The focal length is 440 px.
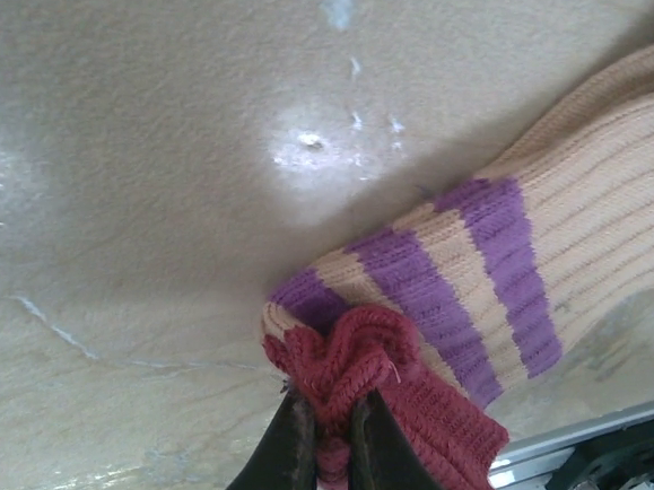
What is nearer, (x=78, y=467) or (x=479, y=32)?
(x=479, y=32)

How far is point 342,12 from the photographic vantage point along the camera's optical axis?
0.223 feet

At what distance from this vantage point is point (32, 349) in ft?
0.290

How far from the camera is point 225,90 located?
0.229 ft

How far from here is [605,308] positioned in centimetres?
13.8

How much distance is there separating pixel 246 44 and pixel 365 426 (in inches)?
2.43

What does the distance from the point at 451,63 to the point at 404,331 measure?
52mm

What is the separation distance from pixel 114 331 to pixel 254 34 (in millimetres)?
66

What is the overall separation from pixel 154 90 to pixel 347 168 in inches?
1.45

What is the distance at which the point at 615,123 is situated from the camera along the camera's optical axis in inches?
3.66

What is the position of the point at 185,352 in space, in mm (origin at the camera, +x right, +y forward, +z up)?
(-33, 103, -25)

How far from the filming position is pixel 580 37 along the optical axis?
0.084 m

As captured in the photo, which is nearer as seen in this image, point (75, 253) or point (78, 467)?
point (75, 253)

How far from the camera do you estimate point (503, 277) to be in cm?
10.6

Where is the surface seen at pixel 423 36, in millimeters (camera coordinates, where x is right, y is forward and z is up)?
(16, 74, 35)

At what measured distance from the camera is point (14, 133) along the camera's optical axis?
0.064 meters

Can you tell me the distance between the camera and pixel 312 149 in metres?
0.081

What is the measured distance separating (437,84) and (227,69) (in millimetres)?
38

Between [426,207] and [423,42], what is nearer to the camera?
[423,42]

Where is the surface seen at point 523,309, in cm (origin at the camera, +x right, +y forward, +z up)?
(5.2, 11.7, -1.7)

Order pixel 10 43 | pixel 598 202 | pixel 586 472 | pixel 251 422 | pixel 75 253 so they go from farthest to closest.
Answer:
pixel 586 472, pixel 251 422, pixel 598 202, pixel 75 253, pixel 10 43

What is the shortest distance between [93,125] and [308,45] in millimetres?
36

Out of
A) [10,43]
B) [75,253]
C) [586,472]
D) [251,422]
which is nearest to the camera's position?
[10,43]
